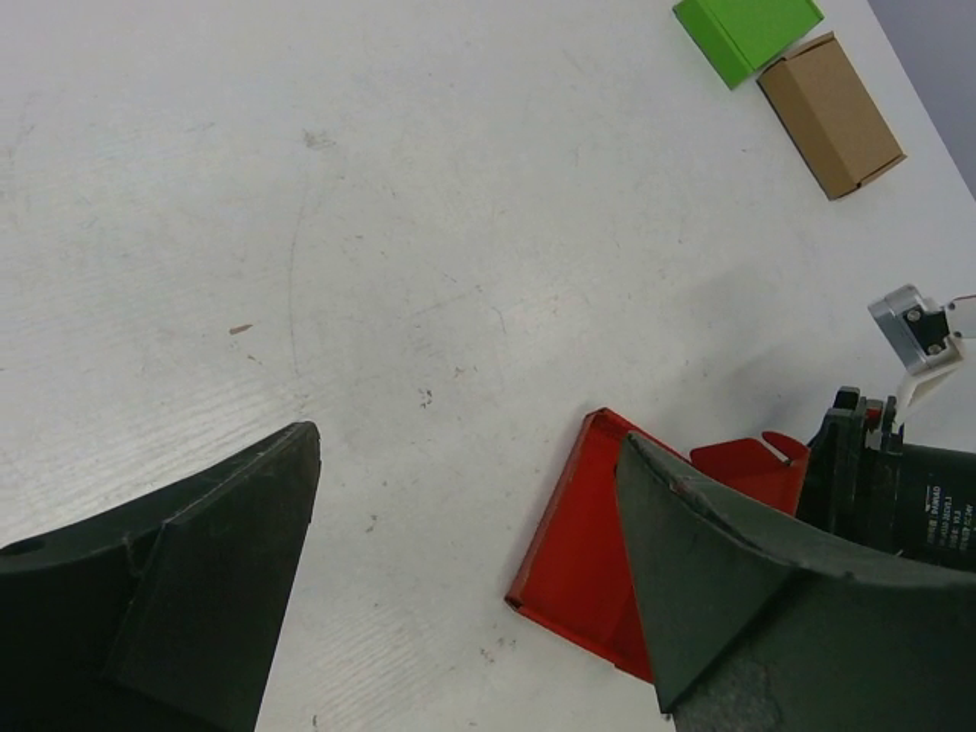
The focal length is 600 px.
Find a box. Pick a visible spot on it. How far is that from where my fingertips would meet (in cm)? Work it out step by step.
Where the fingertips would meet: at (464, 441), depth ~ 14.9 cm
Box: at (815, 90), depth ~ 51.5 cm
Forward = object depth - fingertip depth = 51.5 - 14.9 = 36.6 cm
Right of the fingertips ~ 29.2 cm
Down from the fingertips ~ -26.2 cm
Straight-line distance = sqrt(forward**2 + right**2 + down**2) = sqrt(36.6**2 + 29.2**2 + (-26.2)**2) = 53.7 cm
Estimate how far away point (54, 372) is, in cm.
29.3
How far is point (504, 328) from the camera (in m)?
0.387
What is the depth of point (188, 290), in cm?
32.3
